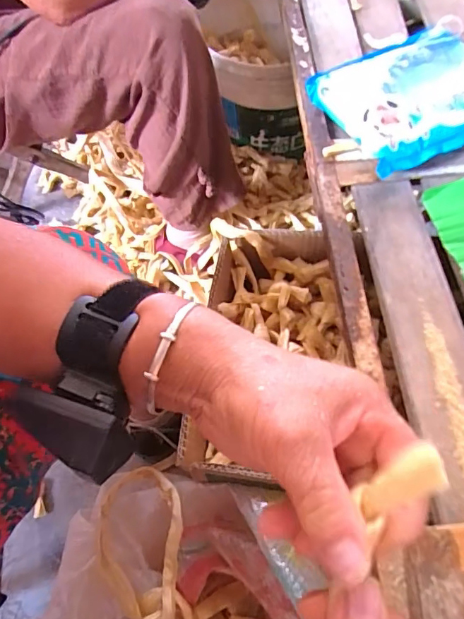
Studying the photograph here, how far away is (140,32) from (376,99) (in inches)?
9.52

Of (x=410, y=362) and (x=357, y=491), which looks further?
(x=410, y=362)

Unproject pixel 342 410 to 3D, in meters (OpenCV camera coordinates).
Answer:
(0.049, 0.045, 0.191)

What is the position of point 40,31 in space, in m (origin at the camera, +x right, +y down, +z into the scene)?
(-0.200, -0.293, 0.506)

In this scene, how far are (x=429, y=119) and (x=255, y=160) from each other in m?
0.423

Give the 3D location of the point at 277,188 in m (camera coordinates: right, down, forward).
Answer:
(0.086, -0.214, 0.809)

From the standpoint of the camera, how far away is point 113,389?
241 mm

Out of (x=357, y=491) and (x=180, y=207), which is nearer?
(x=357, y=491)

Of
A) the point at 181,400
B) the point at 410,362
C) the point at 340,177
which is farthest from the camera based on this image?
the point at 340,177

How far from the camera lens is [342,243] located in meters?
0.408

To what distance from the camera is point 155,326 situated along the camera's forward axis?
8.98 inches

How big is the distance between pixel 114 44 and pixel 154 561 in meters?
0.542

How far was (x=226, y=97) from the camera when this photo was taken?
2.493 ft

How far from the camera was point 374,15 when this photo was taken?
1.881 ft

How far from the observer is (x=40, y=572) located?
2.069 feet

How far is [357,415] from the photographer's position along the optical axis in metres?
0.191

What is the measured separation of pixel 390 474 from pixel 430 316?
0.716 ft

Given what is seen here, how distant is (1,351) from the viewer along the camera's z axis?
0.259 m

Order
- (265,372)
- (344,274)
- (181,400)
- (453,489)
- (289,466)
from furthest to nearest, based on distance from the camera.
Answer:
(344,274) > (453,489) > (181,400) > (265,372) > (289,466)

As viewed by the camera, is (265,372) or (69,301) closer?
(265,372)

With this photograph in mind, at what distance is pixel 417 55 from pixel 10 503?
0.587 metres

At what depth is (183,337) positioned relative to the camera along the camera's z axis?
222mm

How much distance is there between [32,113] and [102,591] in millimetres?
548
